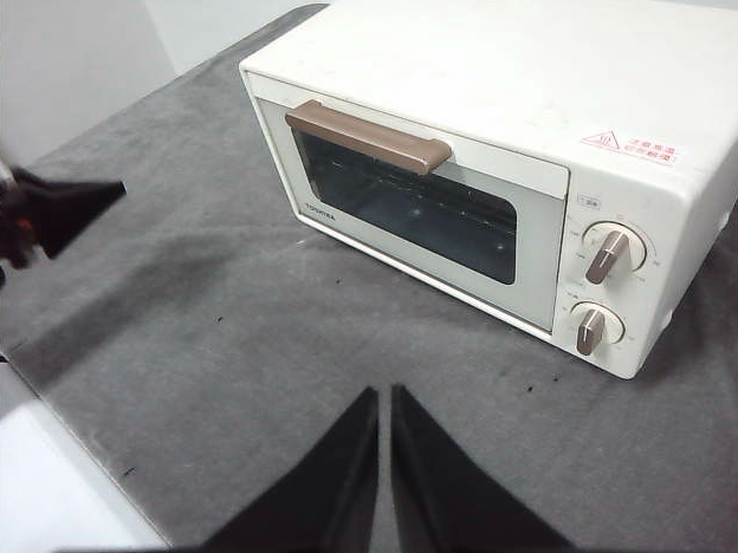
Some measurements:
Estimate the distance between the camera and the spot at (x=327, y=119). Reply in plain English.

Roughly 39.4 centimeters.

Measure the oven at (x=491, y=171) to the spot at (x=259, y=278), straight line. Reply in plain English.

About 30.5 centimeters apart.

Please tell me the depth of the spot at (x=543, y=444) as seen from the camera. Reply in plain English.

Its depth is about 39.4 centimeters.

